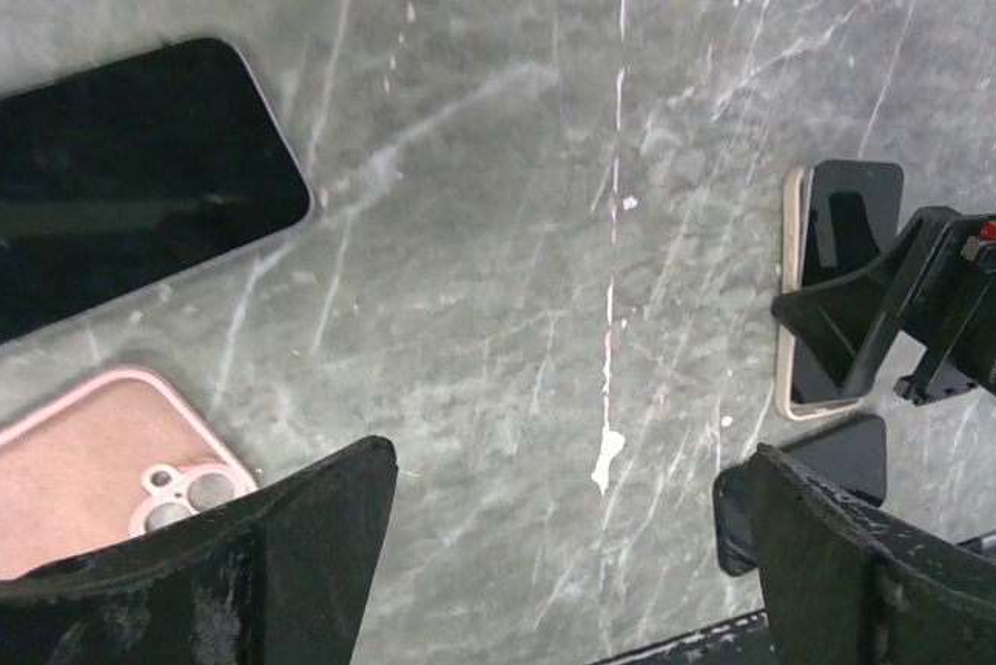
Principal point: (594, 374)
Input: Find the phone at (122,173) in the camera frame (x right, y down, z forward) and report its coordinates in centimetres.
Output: -16.2, -6.9, 22.5
